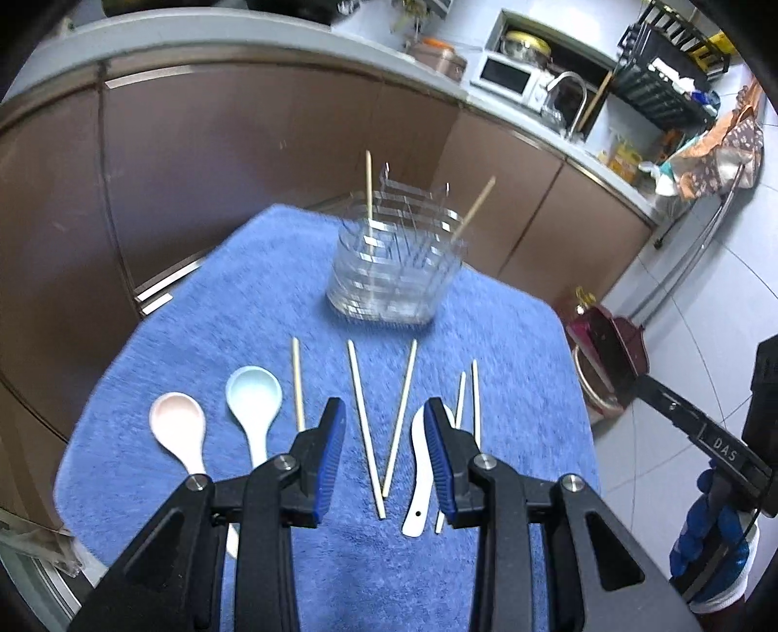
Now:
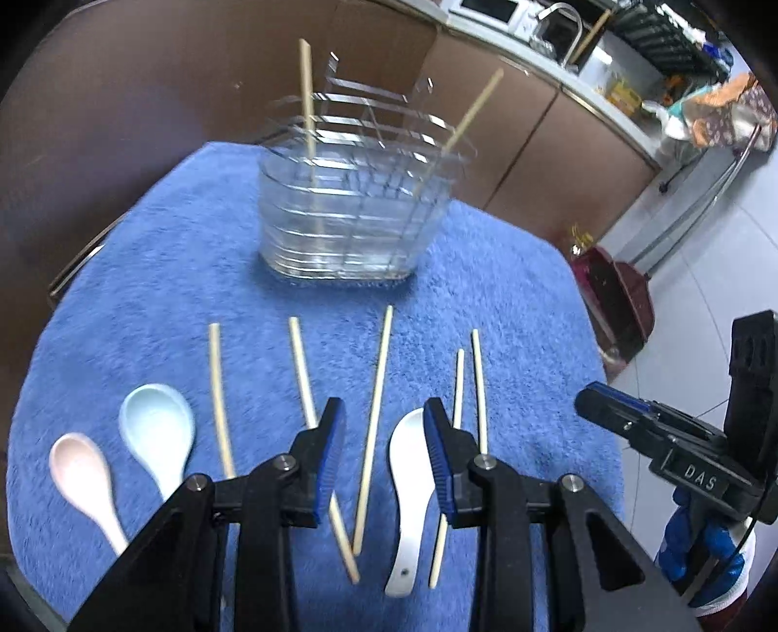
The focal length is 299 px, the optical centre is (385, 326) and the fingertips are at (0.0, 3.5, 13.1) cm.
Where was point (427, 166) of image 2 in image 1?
[443, 246]
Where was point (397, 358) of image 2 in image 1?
[418, 374]
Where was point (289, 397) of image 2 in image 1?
[346, 390]
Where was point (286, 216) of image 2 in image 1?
[353, 274]
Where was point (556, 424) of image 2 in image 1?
[537, 432]
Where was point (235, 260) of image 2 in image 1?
[306, 299]
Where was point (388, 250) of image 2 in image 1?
[416, 302]
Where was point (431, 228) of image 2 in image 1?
[445, 289]
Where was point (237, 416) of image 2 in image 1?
[310, 398]
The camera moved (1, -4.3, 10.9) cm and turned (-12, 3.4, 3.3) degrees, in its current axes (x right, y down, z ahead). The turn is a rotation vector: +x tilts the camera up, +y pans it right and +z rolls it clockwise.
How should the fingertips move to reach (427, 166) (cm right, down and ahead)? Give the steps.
In image 1: (443, 246)
Lens distortion: too large to triangulate
Estimated depth ≈ 18.6 cm
Right of the camera ≈ 2.9 cm
Down from the camera ≈ -11.2 cm
From the fingertips = (right, down, depth) − fingertips = (2.9, -11.2, 18.6) − (0.0, 3.5, 13.1) = (2.9, -14.7, 5.5) cm
If I closed now, would that point be between the fingertips? no
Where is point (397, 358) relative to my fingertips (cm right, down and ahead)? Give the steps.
In image 1: (418, 374)
Lens distortion: small
Without the rotation = (418, 374) rotated by (12, -3.4, -3.3) degrees = (401, 309)
Parallax in y = 309 − 358 = -49 px
Pixels from centre = 309 − 326 = -17 px
Depth = (focal length × move down − pixels from centre × move ahead) ÷ parallax = (299 × (-4.3) − (-17) × 10.9) ÷ (-49) = (-1285.7 − (-185.3)) ÷ (-49) = -1100.4 ÷ (-49) = 22.5 cm
Right of the camera = (x − centre x) × depth ÷ focal length = (397 − 385) × 22.5 ÷ 299 = 0.9 cm
Down from the camera = (y − centre y) × depth ÷ focal length = (358 − 326) × 22.5 ÷ 299 = 2.4 cm
From the fingertips = (right, down, depth) − fingertips = (0.9, 2.4, 22.5) − (0.0, 3.5, 13.1) = (0.9, -1.1, 9.4) cm
If I closed now, would that point be between the fingertips? no
